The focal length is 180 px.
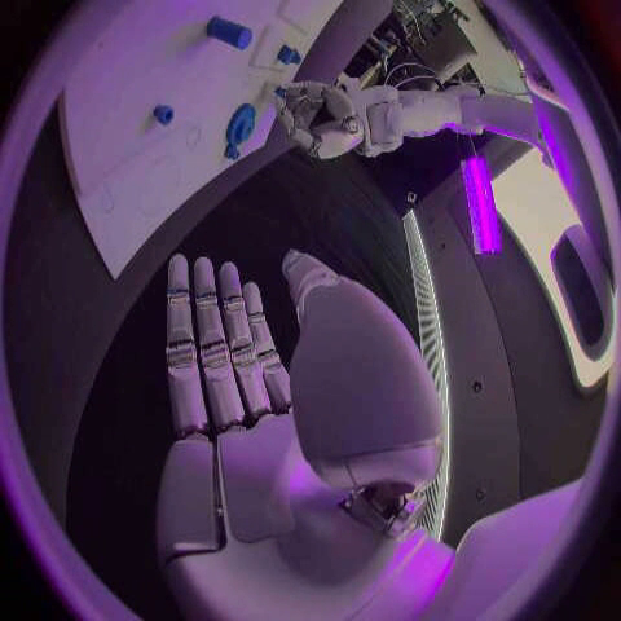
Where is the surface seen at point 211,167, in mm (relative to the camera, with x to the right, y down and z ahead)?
(-152, -184, 221)

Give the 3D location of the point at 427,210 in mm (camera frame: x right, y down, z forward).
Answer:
(2347, -1555, 2683)

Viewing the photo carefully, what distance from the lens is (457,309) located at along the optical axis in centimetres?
159.5

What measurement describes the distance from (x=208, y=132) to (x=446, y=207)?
137.68 inches

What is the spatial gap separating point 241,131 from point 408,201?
4032 millimetres

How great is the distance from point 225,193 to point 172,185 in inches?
8.78

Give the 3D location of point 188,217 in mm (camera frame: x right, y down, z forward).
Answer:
(-219, -138, 265)

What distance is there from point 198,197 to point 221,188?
8.3 centimetres

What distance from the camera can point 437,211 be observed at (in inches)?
94.60

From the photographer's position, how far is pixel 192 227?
28.7cm

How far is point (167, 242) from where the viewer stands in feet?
0.77

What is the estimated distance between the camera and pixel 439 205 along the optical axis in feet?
7.92

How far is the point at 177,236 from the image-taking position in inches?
10.04

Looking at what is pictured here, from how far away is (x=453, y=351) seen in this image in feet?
4.82

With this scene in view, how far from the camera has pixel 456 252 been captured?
6.037 ft

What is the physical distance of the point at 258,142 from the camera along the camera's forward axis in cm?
31.6
